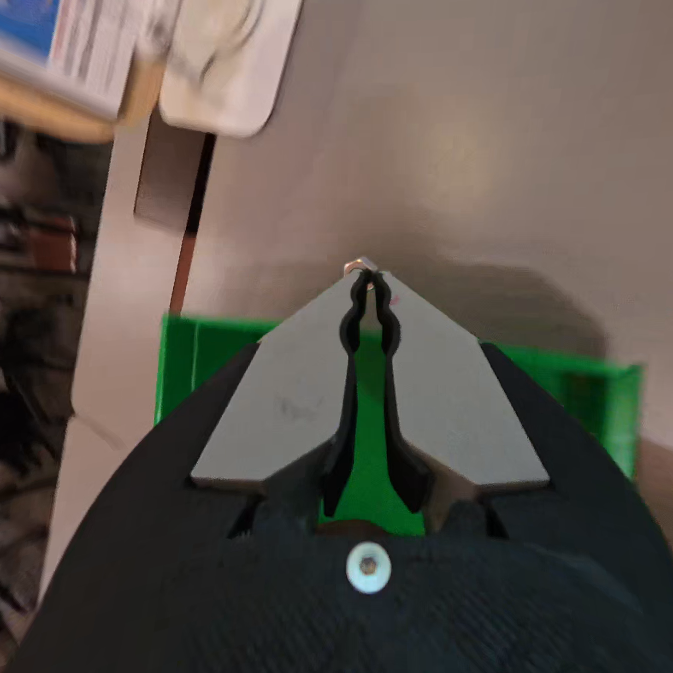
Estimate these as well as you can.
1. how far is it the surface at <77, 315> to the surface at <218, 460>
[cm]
234.5
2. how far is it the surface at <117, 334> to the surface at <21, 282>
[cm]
237.0
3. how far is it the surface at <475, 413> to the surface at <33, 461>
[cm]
279.8
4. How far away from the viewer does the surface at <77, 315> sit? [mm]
2038
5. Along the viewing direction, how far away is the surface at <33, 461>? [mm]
2254
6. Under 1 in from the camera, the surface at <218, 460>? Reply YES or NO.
NO.
